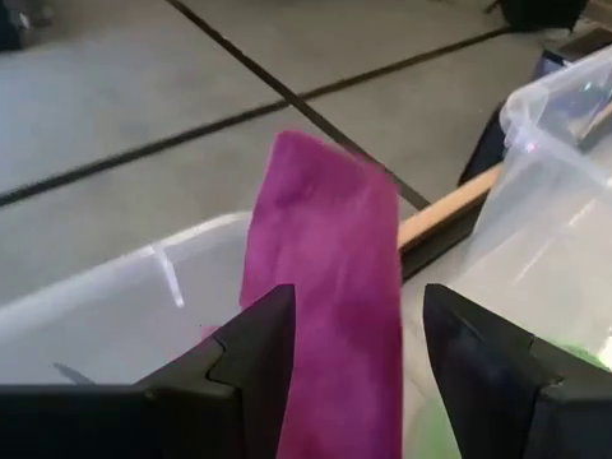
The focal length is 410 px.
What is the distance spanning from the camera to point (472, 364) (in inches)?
3.06

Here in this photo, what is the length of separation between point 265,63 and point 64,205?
50.62 inches

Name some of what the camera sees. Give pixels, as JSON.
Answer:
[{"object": "purple towel", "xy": [324, 217]}]

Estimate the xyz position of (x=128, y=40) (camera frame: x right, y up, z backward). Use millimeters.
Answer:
(-977, 1042, -2320)

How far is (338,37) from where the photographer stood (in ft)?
8.299

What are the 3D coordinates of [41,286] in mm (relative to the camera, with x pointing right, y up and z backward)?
(-803, -173, -1286)

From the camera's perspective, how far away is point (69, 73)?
207.1cm

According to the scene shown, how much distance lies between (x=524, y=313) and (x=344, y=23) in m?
2.773

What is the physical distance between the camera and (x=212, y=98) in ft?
6.564

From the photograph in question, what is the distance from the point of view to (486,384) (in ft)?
0.238

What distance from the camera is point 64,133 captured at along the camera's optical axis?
1.770 meters

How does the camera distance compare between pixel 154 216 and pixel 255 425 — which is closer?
pixel 255 425

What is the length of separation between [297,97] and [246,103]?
0.840ft

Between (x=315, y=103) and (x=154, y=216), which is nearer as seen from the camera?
(x=154, y=216)

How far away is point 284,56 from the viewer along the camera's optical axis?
231.8cm

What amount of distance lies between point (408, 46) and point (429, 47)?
5.16 inches

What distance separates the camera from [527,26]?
277.0cm
